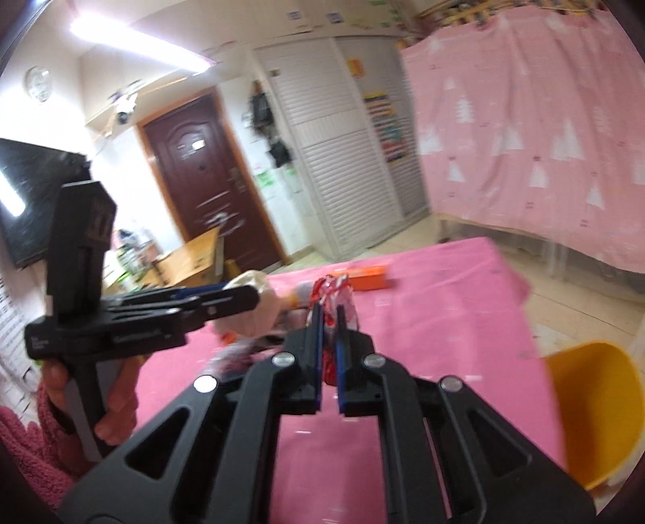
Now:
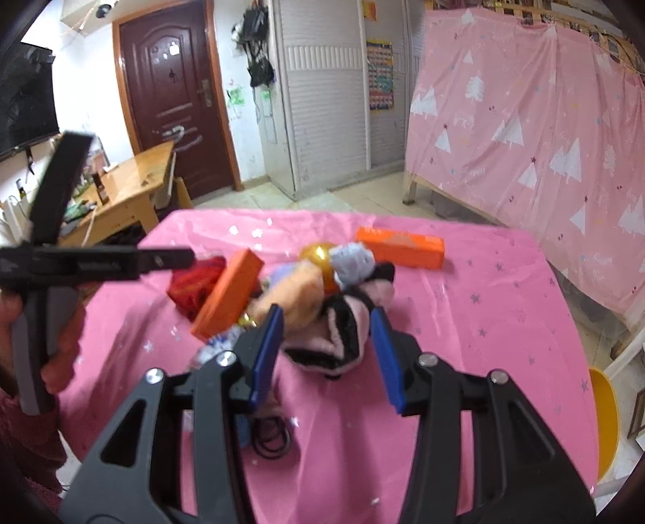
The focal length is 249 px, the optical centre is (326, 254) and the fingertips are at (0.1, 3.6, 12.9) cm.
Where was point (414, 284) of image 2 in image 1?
[364, 302]
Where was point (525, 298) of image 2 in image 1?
[461, 293]
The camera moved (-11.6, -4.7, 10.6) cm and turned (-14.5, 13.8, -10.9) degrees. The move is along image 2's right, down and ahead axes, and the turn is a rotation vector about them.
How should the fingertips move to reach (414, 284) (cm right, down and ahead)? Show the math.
In image 1: (364, 302)
Lens distortion: small
Corrected for the turn = (364, 302) rotated by (14.5, -13.8, 10.9) degrees = (300, 239)
Parallax in x = 300 - 414 = -114 px
Pixels from centre = 300 - 326 = -26 px
Depth = (focal length · move right - pixels from centre · move ahead) / parallax = (249 · (-11.6) - (-26) · 10.6) / (-114) = (-2888.4 - (-275.6)) / (-114) = -2612.8 / (-114) = 22.9 cm
Right of the camera ≈ 8.5 cm
Down from the camera ≈ 3.0 cm
Offset = (right, down, depth) - fingertips = (8.5, 3.0, 22.9) - (0.1, 3.6, 12.9) = (8.4, -0.6, 10.0) cm
Between the fingers? no
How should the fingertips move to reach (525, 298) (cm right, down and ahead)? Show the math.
In image 1: (461, 293)
Lens distortion: too large to triangulate
Depth ≈ 19.0 cm
Right of the camera ≈ 20.2 cm
Down from the camera ≈ 4.5 cm
Offset = (right, down, depth) - fingertips = (20.2, 4.5, 19.0) - (0.1, 3.6, 12.9) = (20.1, 0.9, 6.1) cm
Between the fingers? no
